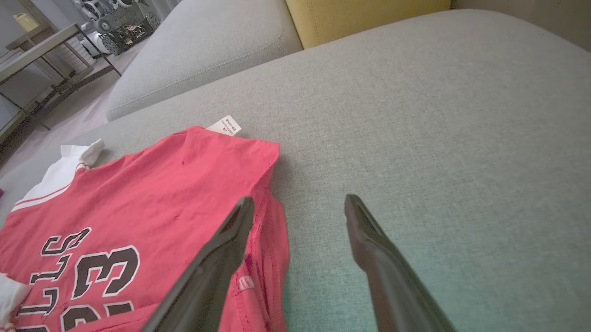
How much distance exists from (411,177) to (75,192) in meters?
0.368

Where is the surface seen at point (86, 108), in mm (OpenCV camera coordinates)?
(-1648, -601, 1732)

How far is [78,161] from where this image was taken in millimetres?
299

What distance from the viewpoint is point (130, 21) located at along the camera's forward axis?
253.6 centimetres

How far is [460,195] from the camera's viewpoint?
155 mm

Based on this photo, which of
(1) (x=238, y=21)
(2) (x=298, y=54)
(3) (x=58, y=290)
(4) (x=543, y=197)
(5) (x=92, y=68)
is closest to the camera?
(4) (x=543, y=197)

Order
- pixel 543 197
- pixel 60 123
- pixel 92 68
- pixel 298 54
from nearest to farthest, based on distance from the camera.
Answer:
1. pixel 543 197
2. pixel 298 54
3. pixel 60 123
4. pixel 92 68

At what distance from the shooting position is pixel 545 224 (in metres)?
0.133

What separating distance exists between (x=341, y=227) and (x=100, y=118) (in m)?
1.974

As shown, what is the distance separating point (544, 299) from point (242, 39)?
0.648 meters

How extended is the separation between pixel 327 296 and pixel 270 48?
553 mm

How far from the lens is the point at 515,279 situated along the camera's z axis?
124 millimetres

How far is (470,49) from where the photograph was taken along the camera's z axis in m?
0.245

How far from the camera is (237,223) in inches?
3.54

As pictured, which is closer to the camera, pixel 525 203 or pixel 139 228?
pixel 525 203

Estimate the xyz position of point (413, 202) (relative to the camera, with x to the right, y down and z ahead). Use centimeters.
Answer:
(8.3, 1.2, 16.1)

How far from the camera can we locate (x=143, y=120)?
0.364 metres

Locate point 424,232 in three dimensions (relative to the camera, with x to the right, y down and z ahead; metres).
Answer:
(0.085, 0.032, 0.149)

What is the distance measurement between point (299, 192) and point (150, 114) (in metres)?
0.329

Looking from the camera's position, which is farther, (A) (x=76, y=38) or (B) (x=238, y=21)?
(A) (x=76, y=38)

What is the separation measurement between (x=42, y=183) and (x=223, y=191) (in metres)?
0.335

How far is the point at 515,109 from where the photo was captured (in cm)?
18.2

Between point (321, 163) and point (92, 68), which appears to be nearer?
point (321, 163)
